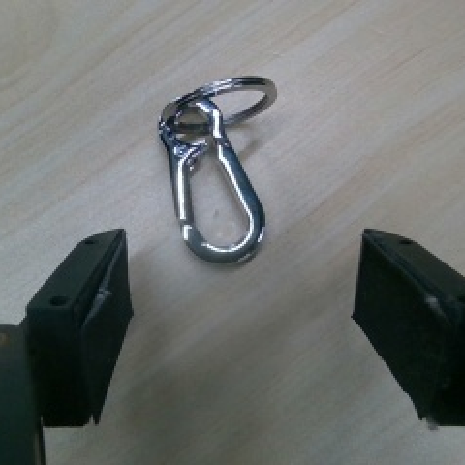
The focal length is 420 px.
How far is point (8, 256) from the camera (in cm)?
11.5
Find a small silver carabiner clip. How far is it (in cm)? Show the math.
Pixel: (185, 152)
Edge pixels: (204, 257), (220, 82)
Apparent span = sqrt((220 - 204)^2 + (257 - 82)^2) = 176 px
Actual span ≈ 4.8 cm
Depth = focal length * actual span / apparent span = 420 * 4.8 / 176 = 11.5 cm
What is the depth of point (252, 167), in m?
0.12
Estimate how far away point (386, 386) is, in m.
0.11
